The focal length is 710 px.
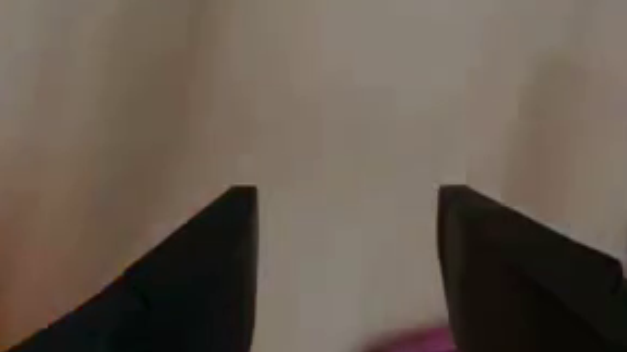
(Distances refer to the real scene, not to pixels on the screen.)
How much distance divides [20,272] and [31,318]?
0.016 metres

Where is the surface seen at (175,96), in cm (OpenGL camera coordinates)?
(-4.6, 2.7, -23.4)

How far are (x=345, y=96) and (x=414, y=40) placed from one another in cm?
3.0

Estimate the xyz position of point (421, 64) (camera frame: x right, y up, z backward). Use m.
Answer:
(0.036, 0.038, -0.237)

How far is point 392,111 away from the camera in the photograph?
0.239 m

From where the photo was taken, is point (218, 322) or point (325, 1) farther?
point (325, 1)

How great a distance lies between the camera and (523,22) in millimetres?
237

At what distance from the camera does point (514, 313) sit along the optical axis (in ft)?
0.267

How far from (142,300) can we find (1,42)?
189 millimetres

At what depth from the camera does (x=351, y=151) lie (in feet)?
0.788

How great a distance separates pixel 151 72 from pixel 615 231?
16.9 cm

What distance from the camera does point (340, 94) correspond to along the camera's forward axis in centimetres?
23.7

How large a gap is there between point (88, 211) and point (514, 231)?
18.0 cm

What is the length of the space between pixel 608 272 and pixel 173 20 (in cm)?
18.1

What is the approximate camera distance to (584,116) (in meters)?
0.243

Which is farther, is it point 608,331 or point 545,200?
point 545,200

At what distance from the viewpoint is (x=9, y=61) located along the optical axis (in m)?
0.228

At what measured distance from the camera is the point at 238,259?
0.082 m

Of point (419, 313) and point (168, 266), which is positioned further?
point (419, 313)

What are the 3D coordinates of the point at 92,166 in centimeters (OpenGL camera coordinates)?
(-7.4, 0.3, -23.6)

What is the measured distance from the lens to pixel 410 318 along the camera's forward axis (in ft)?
0.822

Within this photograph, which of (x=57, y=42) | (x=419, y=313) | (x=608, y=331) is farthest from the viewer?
(x=419, y=313)

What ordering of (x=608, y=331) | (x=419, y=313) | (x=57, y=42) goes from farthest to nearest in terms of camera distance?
(x=419, y=313)
(x=57, y=42)
(x=608, y=331)
